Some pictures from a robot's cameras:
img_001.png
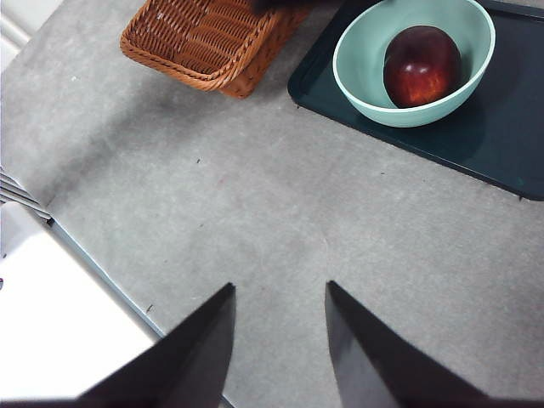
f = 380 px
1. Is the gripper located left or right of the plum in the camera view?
left
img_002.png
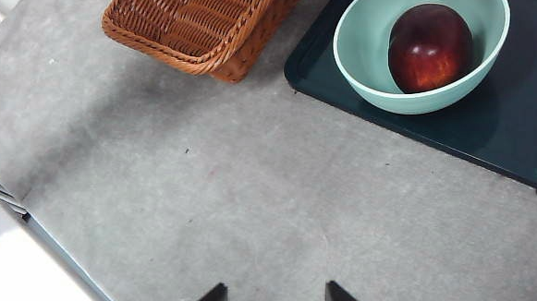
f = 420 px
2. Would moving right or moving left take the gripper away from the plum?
left
